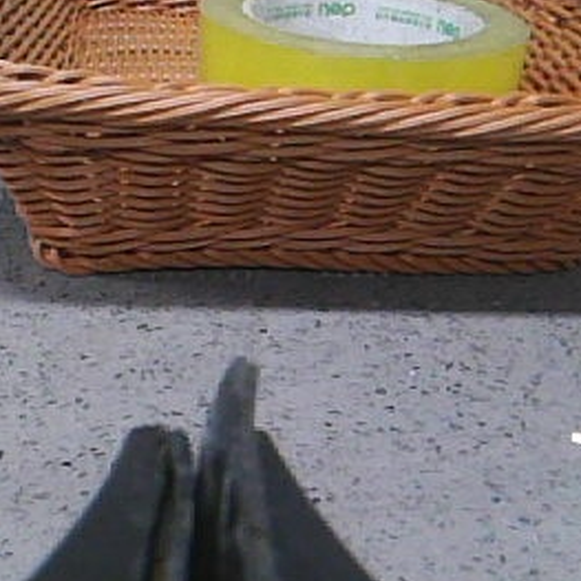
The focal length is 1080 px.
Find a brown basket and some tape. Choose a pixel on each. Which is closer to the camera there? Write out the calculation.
Brown basket: at (392, 177), depth: about 29.4 cm
Tape: at (244, 20), depth: about 34.8 cm
Comparison: 29.4 < 34.8
Answer: brown basket
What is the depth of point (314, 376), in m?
0.280
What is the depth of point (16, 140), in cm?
28.4
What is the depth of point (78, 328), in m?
0.296
